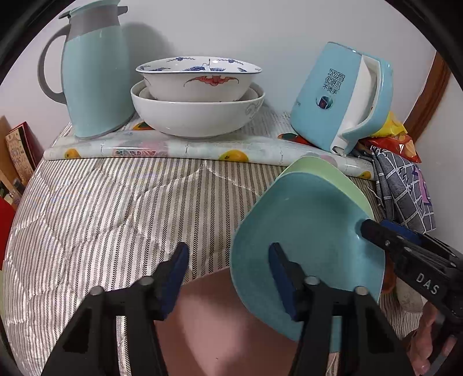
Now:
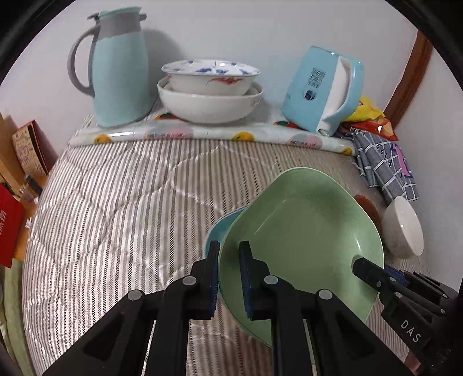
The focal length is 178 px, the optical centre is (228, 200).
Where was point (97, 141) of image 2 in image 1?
[67, 156]
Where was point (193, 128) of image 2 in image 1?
[171, 143]
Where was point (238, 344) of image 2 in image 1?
out of view
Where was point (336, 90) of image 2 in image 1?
[358, 99]
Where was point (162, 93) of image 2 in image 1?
[134, 99]
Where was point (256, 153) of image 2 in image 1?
[249, 179]
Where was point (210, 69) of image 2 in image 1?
[203, 68]
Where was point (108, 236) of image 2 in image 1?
[66, 277]
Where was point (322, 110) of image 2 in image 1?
[339, 122]
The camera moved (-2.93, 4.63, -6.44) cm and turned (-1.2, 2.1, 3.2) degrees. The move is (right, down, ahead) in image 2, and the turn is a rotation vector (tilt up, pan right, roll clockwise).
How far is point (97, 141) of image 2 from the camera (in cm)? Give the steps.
Match in image 1: (67, 156)
Lens distortion: too large to triangulate
Depth: about 23.9 cm
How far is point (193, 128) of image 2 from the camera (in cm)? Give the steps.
Match in image 1: (171, 143)
Lens distortion: too large to triangulate
Depth: about 27.0 cm
